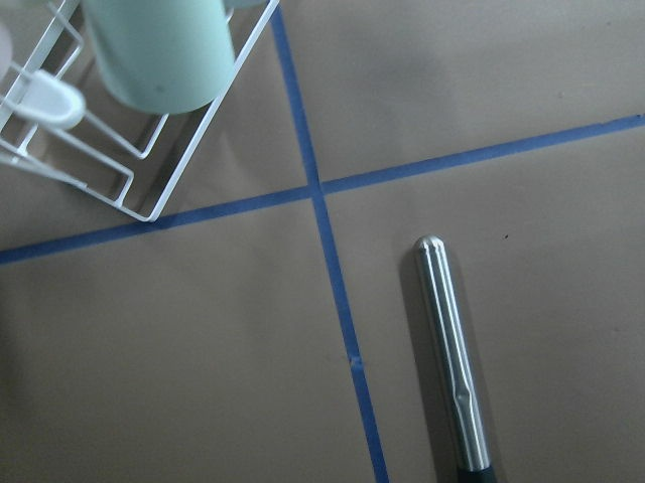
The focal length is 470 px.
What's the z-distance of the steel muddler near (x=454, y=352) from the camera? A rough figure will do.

About 35 cm.

